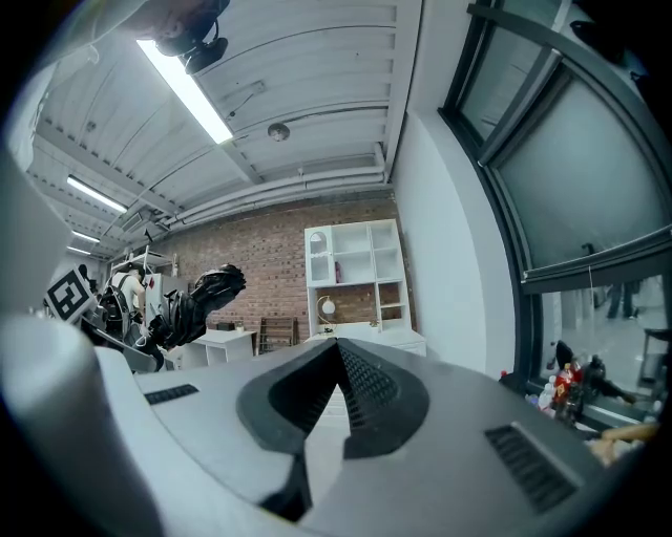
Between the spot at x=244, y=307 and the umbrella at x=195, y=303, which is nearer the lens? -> umbrella at x=195, y=303
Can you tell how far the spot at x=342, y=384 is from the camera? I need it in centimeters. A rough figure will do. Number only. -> 9
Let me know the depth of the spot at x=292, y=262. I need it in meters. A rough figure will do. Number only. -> 2.02
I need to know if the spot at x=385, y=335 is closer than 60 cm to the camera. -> nope
